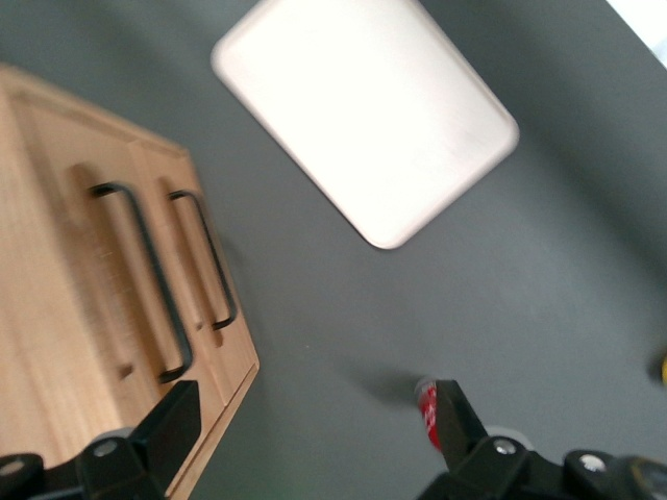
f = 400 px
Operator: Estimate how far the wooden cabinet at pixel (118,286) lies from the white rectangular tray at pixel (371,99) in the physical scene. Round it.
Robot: 17 inches.
